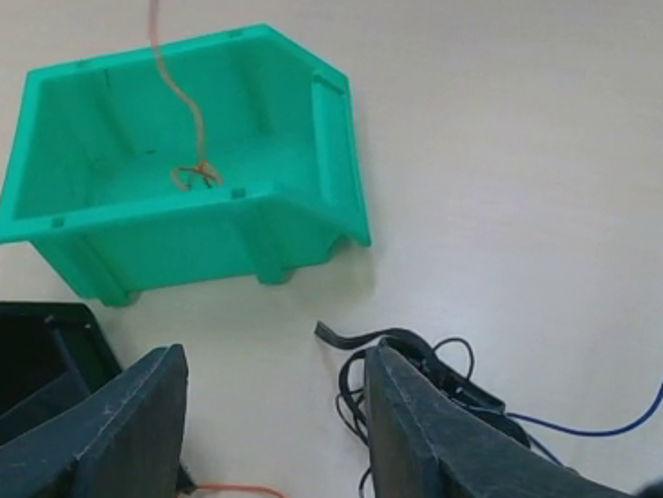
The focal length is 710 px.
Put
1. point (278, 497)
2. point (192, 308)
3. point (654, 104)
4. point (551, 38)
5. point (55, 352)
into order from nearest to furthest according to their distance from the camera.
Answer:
1. point (278, 497)
2. point (55, 352)
3. point (192, 308)
4. point (654, 104)
5. point (551, 38)

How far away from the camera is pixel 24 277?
416mm

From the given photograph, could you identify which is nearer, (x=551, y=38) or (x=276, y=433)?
(x=276, y=433)

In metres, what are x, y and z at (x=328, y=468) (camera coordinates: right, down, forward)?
(-0.001, 0.103, 0.328)

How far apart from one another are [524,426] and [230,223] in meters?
0.17

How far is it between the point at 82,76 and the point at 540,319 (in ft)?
0.92

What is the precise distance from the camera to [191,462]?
0.34 m

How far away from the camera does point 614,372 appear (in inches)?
13.17

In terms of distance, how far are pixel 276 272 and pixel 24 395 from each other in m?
0.15

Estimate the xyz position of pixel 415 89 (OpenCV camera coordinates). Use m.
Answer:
(0.052, -0.100, 0.454)

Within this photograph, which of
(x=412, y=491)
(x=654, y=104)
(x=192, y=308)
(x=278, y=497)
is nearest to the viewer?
(x=412, y=491)

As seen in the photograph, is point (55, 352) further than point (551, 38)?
No

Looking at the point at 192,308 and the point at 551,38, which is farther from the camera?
the point at 551,38

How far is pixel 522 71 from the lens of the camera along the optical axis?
44.9 cm

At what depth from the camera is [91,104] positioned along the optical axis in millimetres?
411

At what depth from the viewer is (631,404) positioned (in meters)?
0.33

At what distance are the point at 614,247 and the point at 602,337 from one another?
0.05 metres

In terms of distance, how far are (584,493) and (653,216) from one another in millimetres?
341

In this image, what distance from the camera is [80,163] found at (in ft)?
1.41

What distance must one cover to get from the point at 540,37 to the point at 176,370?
39.4 cm

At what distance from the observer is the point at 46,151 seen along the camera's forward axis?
0.39 meters

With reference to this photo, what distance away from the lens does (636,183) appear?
15.38 inches

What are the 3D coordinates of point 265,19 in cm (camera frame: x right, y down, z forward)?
(-4.8, -16.4, 51.3)
